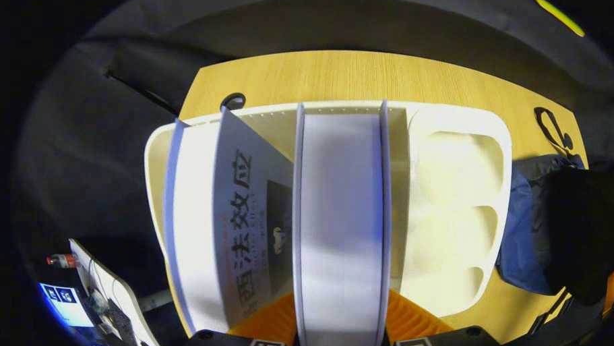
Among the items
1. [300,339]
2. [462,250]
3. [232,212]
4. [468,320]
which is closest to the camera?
[300,339]

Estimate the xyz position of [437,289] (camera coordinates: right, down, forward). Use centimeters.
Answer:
(11.3, 11.7, 13.9)

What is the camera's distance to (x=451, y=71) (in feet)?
1.068

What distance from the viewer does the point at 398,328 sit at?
0.069 metres

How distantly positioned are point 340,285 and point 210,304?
2.64 inches

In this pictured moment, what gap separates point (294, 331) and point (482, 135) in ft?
0.650

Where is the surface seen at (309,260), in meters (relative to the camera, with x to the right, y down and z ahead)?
(0.000, 0.042, 0.084)

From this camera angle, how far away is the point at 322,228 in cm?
8.6

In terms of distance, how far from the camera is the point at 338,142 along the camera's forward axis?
0.094 meters

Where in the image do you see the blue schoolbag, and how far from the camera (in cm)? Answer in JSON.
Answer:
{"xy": [519, 249], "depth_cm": 20.2}

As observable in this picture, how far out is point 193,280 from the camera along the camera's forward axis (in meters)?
0.084

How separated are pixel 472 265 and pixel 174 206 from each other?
22.7 cm

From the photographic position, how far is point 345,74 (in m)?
0.359

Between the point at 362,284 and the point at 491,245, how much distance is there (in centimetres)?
14.5

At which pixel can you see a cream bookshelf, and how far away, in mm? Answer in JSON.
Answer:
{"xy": [451, 221], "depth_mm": 137}

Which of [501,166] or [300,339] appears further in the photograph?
[501,166]

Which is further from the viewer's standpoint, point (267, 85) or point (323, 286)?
point (267, 85)

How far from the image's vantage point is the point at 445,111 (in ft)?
0.413

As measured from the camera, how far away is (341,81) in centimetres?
35.6

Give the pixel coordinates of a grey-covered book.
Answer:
(247, 221)
